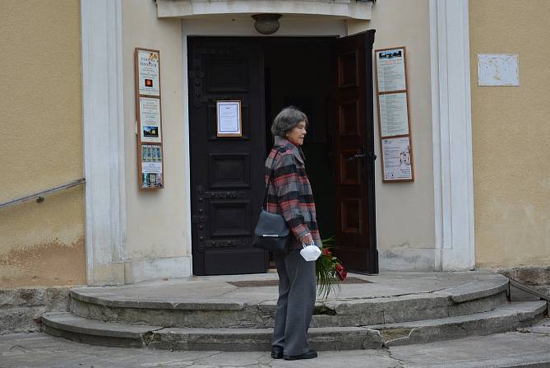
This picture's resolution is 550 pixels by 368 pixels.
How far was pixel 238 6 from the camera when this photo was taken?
365 inches

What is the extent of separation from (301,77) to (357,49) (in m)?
4.04

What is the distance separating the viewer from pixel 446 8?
31.1ft

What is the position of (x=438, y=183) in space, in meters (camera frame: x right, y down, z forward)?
(1.76, -0.01, 9.56)

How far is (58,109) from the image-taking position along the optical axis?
869cm

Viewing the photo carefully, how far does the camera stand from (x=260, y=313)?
7.31 m

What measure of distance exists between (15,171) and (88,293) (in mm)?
1406

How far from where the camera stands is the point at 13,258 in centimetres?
854

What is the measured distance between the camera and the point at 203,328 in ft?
24.1

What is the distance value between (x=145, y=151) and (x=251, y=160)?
125 centimetres

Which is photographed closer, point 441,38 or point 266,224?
point 266,224

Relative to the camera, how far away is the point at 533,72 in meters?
9.71

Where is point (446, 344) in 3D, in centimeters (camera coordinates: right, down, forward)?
(139, 130, 719)

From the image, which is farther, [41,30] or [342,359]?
[41,30]

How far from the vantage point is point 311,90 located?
13446 millimetres

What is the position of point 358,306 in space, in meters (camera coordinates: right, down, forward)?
(0.68, 1.01, 7.29)

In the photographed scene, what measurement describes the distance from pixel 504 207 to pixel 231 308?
3755 mm

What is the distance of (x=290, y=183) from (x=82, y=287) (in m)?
3.18

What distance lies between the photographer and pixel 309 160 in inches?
525

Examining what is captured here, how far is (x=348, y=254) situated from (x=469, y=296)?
215 cm

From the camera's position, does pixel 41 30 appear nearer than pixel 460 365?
No
